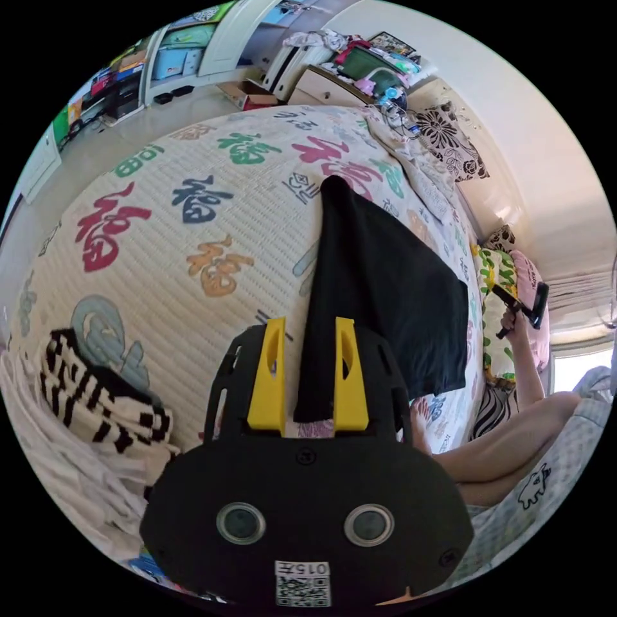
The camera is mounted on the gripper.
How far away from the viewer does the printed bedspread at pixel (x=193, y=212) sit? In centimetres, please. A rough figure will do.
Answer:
18
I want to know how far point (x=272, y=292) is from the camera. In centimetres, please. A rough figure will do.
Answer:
21
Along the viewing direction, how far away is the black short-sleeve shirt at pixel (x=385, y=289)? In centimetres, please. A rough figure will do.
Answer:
30
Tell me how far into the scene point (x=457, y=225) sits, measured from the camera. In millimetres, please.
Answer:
722
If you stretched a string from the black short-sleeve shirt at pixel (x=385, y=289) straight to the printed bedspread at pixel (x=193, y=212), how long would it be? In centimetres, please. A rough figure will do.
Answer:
31
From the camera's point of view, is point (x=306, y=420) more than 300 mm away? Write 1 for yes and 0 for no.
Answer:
0
